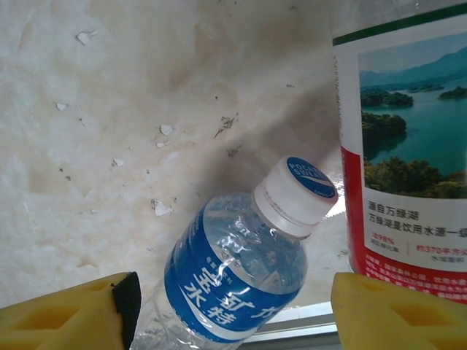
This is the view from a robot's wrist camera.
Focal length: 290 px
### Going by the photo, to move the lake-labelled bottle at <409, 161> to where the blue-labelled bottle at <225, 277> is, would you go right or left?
left

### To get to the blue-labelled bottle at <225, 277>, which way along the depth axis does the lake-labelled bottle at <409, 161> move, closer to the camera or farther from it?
farther

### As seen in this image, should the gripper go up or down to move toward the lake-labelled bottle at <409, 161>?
up

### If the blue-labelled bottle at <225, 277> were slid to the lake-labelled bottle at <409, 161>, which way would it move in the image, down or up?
up

